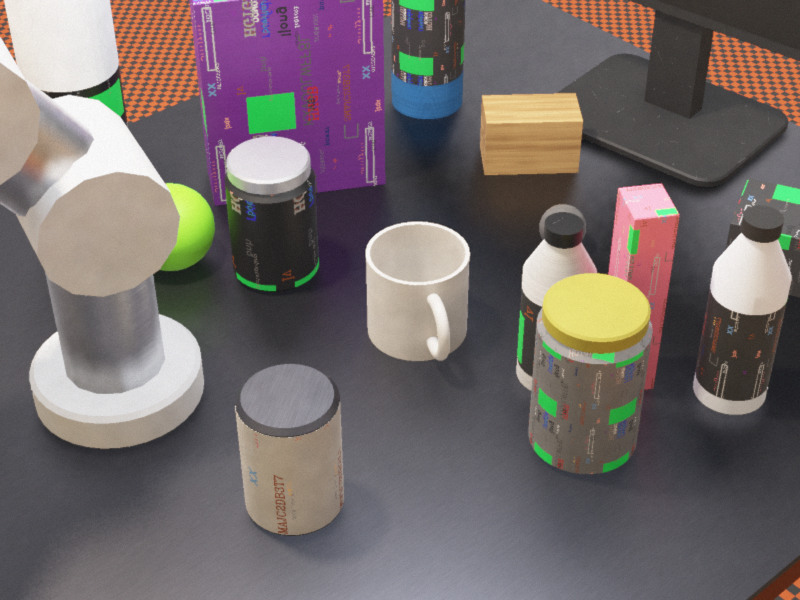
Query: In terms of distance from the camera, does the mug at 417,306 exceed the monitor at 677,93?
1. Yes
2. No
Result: 2
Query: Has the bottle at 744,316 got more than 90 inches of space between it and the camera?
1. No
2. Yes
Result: 1
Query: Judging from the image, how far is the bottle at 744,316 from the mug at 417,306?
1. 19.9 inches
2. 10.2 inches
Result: 2
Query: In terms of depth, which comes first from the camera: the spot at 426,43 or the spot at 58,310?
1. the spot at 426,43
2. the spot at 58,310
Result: 2
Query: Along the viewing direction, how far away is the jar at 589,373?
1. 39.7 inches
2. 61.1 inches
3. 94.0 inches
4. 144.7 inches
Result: 1
